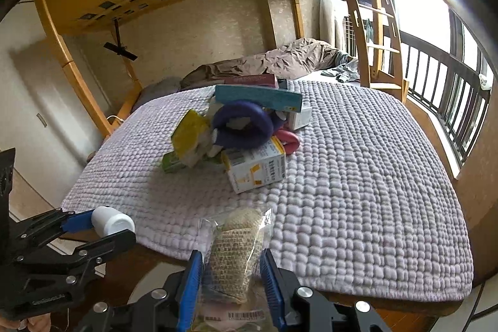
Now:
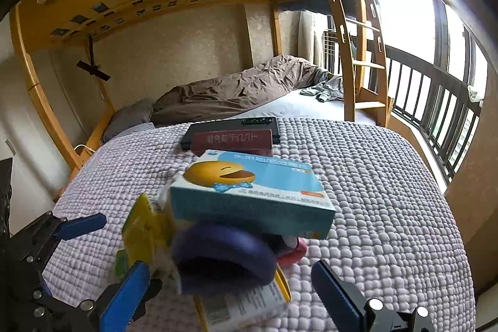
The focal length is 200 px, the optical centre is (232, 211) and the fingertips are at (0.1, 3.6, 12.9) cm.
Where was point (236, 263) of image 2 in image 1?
[250, 122]
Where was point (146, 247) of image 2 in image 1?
[192, 136]
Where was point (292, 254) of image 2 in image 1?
[289, 145]
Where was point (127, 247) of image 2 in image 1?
[175, 145]
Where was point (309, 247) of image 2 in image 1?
[304, 147]
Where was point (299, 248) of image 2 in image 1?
[293, 140]
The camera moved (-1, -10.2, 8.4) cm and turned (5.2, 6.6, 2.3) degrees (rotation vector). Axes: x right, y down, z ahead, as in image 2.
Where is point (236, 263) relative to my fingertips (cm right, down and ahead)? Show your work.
Same point in image 1: (250, 122)
Lens distortion: too large to triangulate
Depth by eye ≈ 12.2 cm
Right of the camera = (x - centre x) · depth / focal length = (236 - 232) · 12.2 / 200 = 0.2 cm
Down from the camera = (y - centre y) · depth / focal length = (263 - 211) · 12.2 / 200 = 3.2 cm
From the fingertips = (right, down, depth) - fingertips = (0.2, 3.2, 12.2) - (0.1, 3.6, 12.9) = (0.1, -0.4, -0.7) cm
Would closing now pinch that exact spot? yes
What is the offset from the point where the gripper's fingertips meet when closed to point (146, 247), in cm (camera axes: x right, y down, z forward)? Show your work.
Same point in image 1: (192, 136)
Lens distortion: too large to triangulate
Depth by eye ≈ 14.7 cm
Right of the camera ≈ -6.8 cm
Down from the camera ≈ 2.9 cm
From the fingertips = (right, down, depth) - fingertips = (-6.8, 2.9, 14.7) - (0.1, 3.6, 12.9) = (-6.9, -0.7, 1.8) cm
Would closing now pinch that exact spot? no
